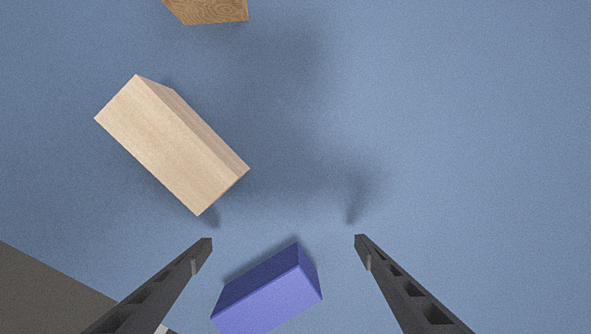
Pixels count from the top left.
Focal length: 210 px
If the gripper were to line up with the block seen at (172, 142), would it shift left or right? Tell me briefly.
Left.
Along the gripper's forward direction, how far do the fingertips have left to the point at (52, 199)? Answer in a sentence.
That'd be 20 millimetres.
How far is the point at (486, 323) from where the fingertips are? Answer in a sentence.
I estimate 173 millimetres.
